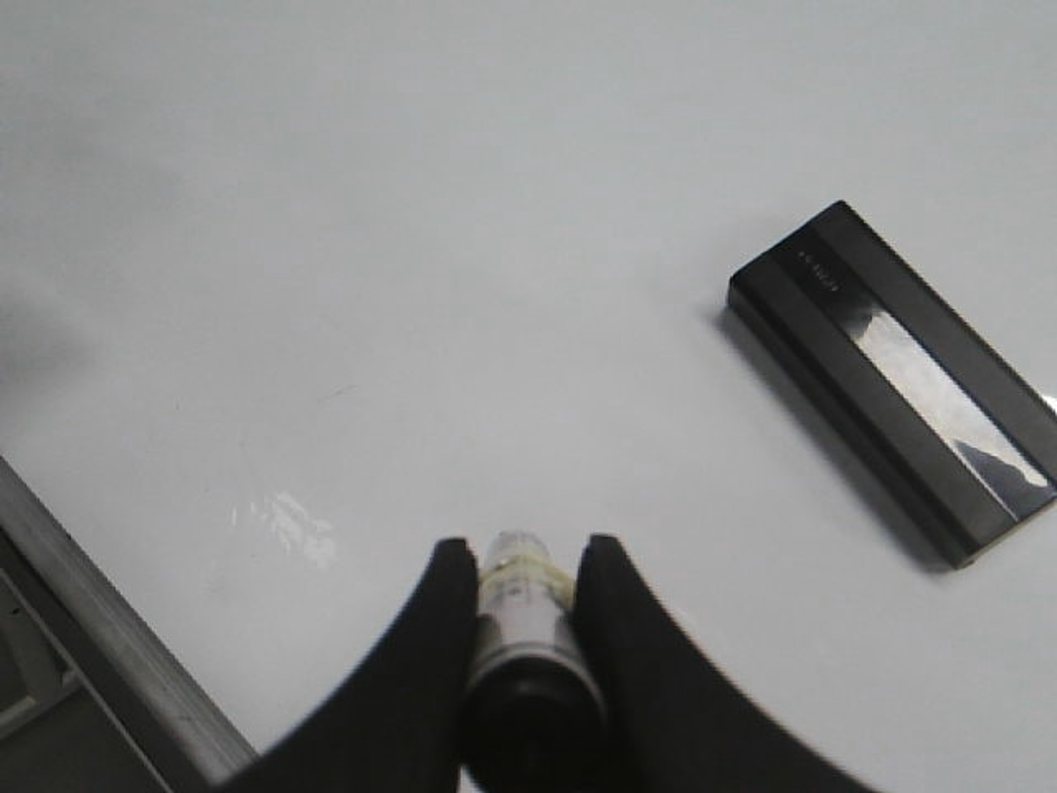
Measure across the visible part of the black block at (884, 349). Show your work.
Real size ≈ 12.0 cm
Endpoints: (793, 233), (1020, 523)
Size in pixels = √((1020 − 793)² + (523 − 233)²) = 368 px
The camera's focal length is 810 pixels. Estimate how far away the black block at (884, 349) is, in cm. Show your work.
Depth = focal length × real size ÷ size in pixels = 810 × 12.0 ÷ 368 = 26.4 cm
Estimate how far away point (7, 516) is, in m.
0.37
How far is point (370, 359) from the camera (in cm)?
35.8
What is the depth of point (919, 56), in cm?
33.3
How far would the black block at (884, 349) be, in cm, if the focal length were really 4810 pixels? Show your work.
Depth = focal length × real size ÷ size in pixels = 4810 × 12.0 ÷ 368 = 156.8 cm
